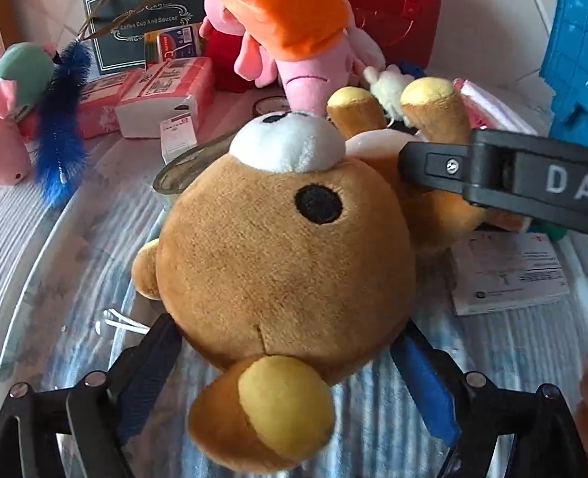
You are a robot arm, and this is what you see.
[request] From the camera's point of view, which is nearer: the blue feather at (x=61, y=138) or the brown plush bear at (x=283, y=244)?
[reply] The brown plush bear.
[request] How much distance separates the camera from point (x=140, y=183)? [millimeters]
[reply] 229 mm.
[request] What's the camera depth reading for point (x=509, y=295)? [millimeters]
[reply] 160 mm.
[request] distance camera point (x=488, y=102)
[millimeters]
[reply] 197 mm.
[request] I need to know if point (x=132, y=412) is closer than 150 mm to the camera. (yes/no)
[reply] Yes.
